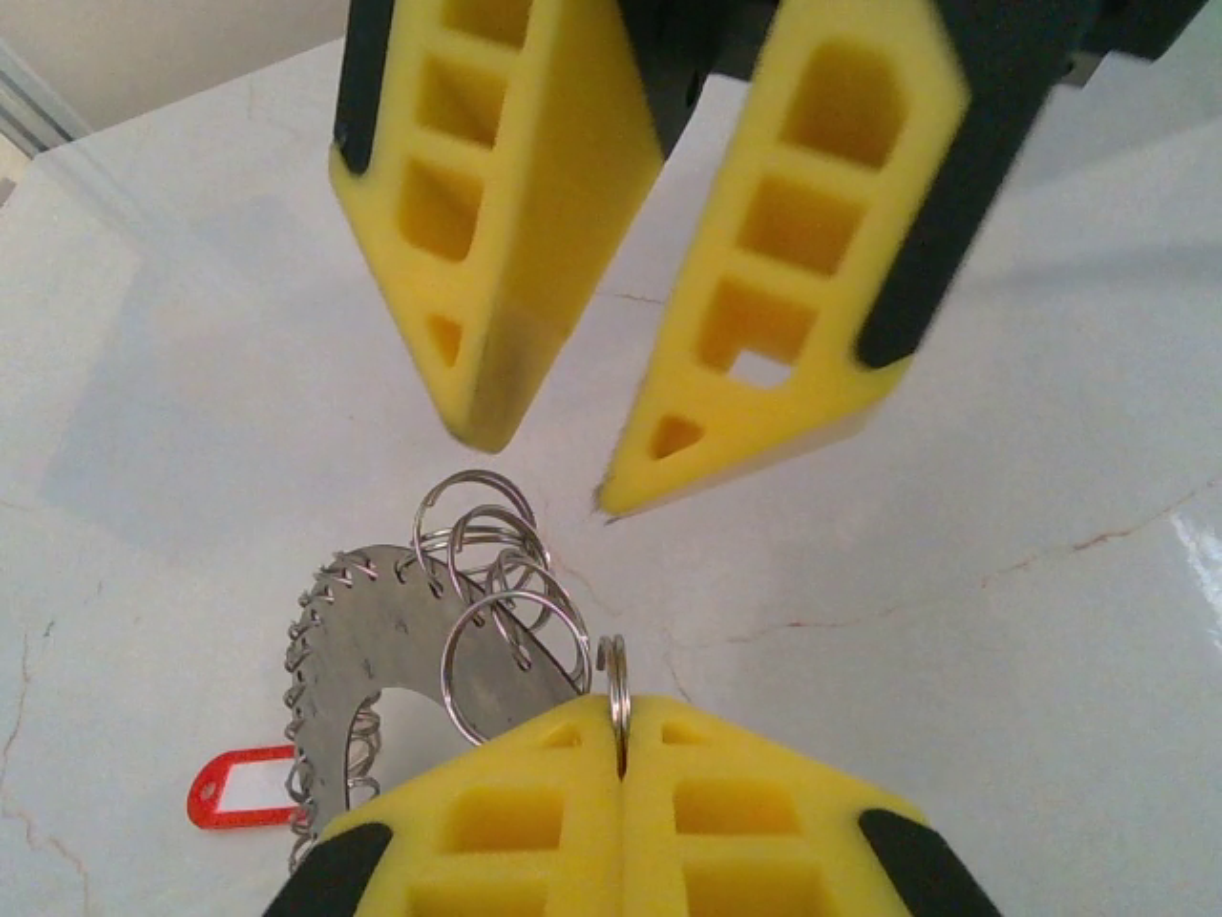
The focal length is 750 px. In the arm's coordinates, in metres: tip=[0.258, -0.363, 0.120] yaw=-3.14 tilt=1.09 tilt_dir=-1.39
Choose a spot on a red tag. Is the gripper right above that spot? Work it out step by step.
Red tag: at (205, 812)
Spot straight below the gripper: (771, 847)
Gap right in the image: about -0.165 m
Gap up in the image: about 0.015 m
Image right, in the arm's axes = (cos(yaw), sin(yaw)) = (cos(-3.14), sin(-3.14)) = (-1.000, -0.002)
Image up, in the arm's axes = (-sin(yaw), cos(yaw)) = (0.002, -1.000)
Move = gap right * image right + gap up * image up = -0.165 * (-1.000, -0.002) + 0.015 * (0.002, -1.000) = (0.165, -0.015) m
Target = tip + move = (0.258, -0.363) + (0.165, -0.015) = (0.423, -0.378) m
Distance to move = sqrt(0.165^2 + (-0.015)^2) = 0.166 m
Lined up (within 0.02 m)? 0.166 >= 0.02, so no
